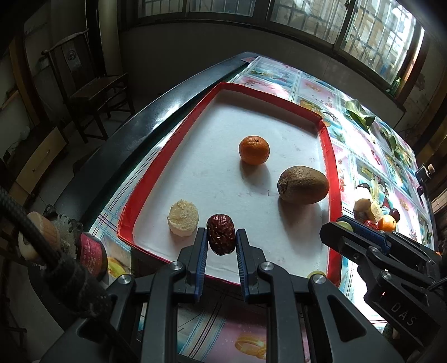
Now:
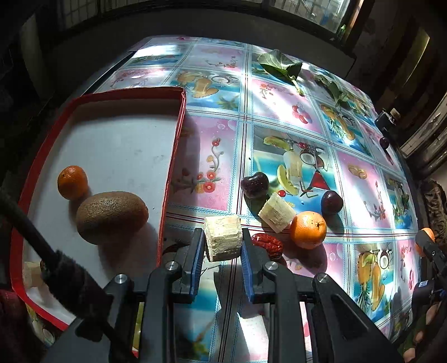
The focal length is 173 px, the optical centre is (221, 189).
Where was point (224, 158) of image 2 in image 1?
[345, 173]
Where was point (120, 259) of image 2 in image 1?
[297, 220]
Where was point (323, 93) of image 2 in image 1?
[384, 143]
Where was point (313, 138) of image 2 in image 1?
[383, 175]
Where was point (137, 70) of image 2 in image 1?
[262, 82]
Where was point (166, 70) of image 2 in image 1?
[287, 92]
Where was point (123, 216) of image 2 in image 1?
[325, 186]
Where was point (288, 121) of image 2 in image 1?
[370, 160]
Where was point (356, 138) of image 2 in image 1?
[403, 182]
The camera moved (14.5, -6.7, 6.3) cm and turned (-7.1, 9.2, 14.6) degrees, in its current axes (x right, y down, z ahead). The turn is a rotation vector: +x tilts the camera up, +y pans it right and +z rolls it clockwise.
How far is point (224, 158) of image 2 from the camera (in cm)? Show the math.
In image 1: (345, 173)
Lens distortion: too large to triangulate
Depth ≈ 18.6 cm
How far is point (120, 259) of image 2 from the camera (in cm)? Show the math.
In image 1: (297, 220)
Lens distortion: too large to triangulate
Depth ≈ 12.2 cm
